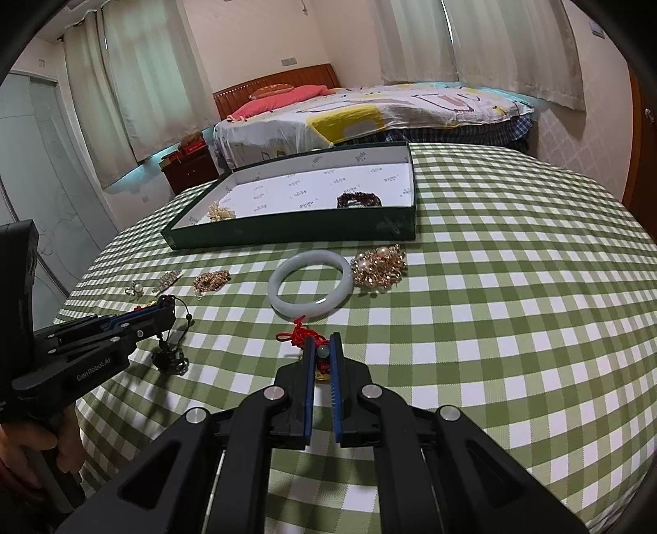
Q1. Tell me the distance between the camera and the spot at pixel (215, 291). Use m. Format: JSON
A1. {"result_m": 0.227}

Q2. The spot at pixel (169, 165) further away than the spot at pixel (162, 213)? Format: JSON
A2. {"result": true}

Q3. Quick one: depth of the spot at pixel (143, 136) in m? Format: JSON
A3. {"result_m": 1.594}

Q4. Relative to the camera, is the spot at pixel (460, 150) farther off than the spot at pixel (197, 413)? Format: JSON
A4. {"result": true}

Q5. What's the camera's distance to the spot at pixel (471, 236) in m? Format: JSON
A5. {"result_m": 0.199}

